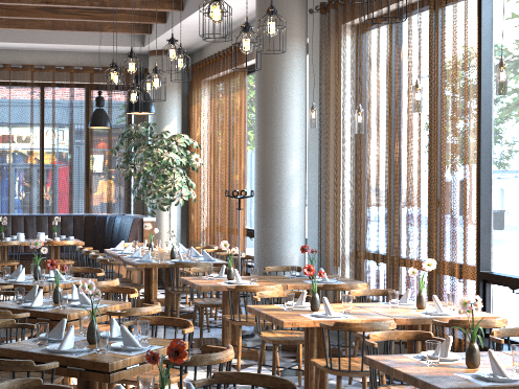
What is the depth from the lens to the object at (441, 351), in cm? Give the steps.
Edge pixels: (412, 355), (464, 354)
Actual size across the view ≈ 29.5 cm
Apparent size = √((464 − 412)² + (355 − 354)²) = 52 px
Focal length ≈ 930 px
Distance = focal length × actual size / apparent size = 930 × 29.5 / 52 = 527.6 cm
